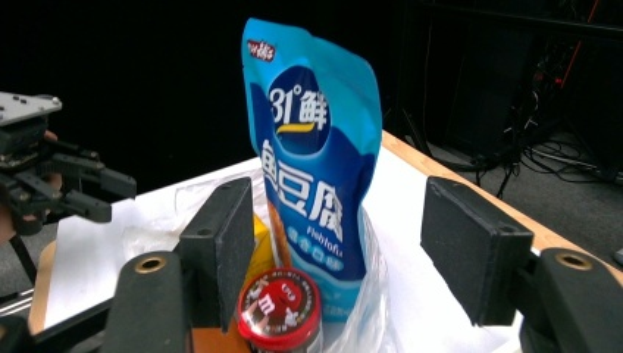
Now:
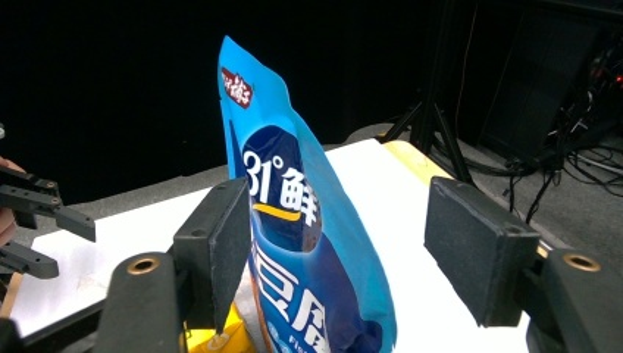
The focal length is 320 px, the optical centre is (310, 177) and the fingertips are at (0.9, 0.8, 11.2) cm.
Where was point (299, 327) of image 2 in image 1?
[314, 216]
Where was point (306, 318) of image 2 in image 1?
[320, 207]
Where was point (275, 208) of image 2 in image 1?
[295, 124]
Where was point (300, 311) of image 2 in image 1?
[315, 202]
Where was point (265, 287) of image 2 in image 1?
[286, 196]
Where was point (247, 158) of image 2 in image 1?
[273, 95]
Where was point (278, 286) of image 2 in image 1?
[297, 189]
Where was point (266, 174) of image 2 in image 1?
[289, 101]
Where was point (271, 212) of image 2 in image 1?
[292, 129]
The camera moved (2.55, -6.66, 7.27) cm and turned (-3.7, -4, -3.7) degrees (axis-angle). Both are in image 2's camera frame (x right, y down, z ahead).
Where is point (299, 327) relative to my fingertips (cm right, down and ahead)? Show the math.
Match in image 1: (314, 216)
Lens distortion: small
Corrected for the turn = (314, 216) rotated by (3.7, 4, 3.7) degrees = (334, 196)
Parallax in y = 196 - 327 = -131 px
Pixels from centre = 196 - 177 = 19 px
Depth = (focal length * move down - pixels from centre * move ahead) / parallax = (320 * (-6.66) - 19 * 7.27) / (-131) = (-2131.2 - 138.13) / (-131) = -2269.33 / (-131) = 17.3 cm
Right of the camera = (x - centre x) * depth / focal length = (299 - 310) * 17.3 / 320 = -0.6 cm
Down from the camera = (y - centre y) * depth / focal length = (327 - 177) * 17.3 / 320 = 8.1 cm
From the fingertips = (right, down, depth) - fingertips = (-0.6, 8.1, 17.3) - (0.9, 0.8, 11.2) = (-1.5, 7.3, 6.1) cm
If I closed now, would that point be between the fingertips? no
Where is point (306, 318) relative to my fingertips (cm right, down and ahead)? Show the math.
Match in image 1: (320, 207)
Lens distortion: small
Corrected for the turn = (320, 207) rotated by (3.7, 4, 3.7) degrees = (341, 188)
Parallax in y = 188 - 318 = -130 px
Pixels from centre = 188 - 177 = 11 px
Depth = (focal length * move down - pixels from centre * move ahead) / parallax = (320 * (-6.66) - 11 * 7.27) / (-130) = (-2131.2 - 79.97) / (-130) = -2211.17 / (-130) = 17.0 cm
Right of the camera = (x - centre x) * depth / focal length = (306 - 310) * 17.0 / 320 = -0.2 cm
Down from the camera = (y - centre y) * depth / focal length = (318 - 177) * 17.0 / 320 = 7.5 cm
From the fingertips = (right, down, depth) - fingertips = (-0.2, 7.5, 17.0) - (0.9, 0.8, 11.2) = (-1.1, 6.7, 5.8) cm
If I closed now, would that point be between the fingertips? no
